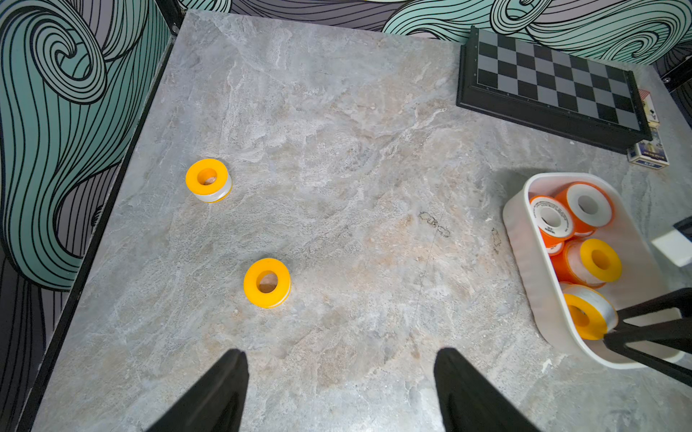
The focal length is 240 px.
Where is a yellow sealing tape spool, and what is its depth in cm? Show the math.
Position in the image: (267, 266)
Edge pixels: (244, 283), (290, 283)
Size in pixels = 290 - 244 = 46 px
True size ~ 6.1 cm
Distance = focal length * true size / size in pixels = 240 * 6.1 / 46 = 31.8 cm
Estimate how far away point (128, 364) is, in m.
0.299
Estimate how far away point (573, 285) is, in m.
0.349
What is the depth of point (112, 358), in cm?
30.0
